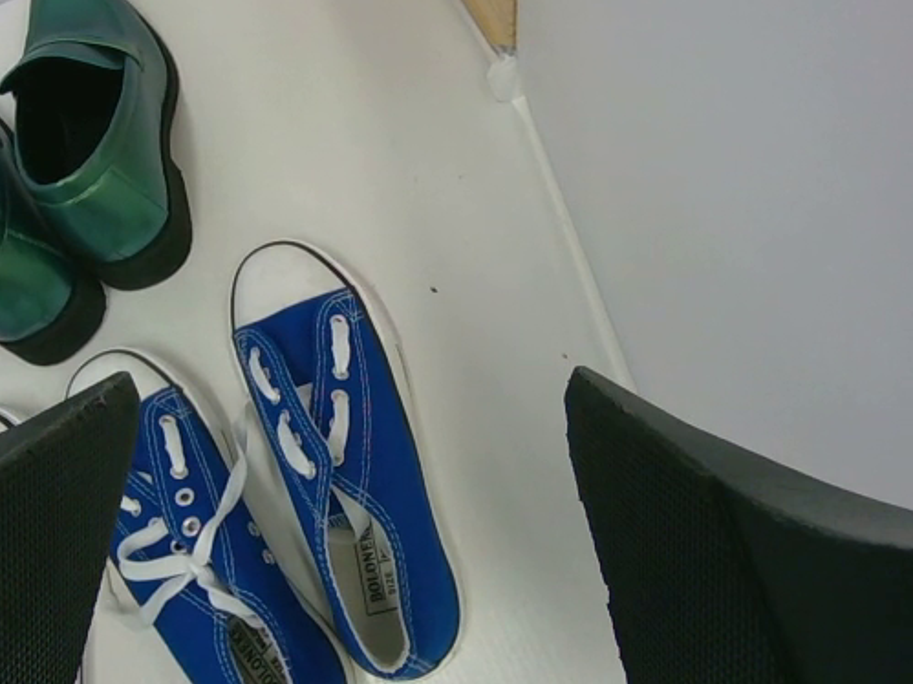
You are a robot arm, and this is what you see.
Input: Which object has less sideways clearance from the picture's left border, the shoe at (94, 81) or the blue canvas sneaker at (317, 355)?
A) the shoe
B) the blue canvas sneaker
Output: A) the shoe
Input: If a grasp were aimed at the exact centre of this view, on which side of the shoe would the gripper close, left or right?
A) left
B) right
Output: B) right
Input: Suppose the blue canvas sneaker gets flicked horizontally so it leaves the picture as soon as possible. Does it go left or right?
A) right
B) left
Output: B) left
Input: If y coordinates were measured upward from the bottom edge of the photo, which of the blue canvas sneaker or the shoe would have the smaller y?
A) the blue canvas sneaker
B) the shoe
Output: A) the blue canvas sneaker
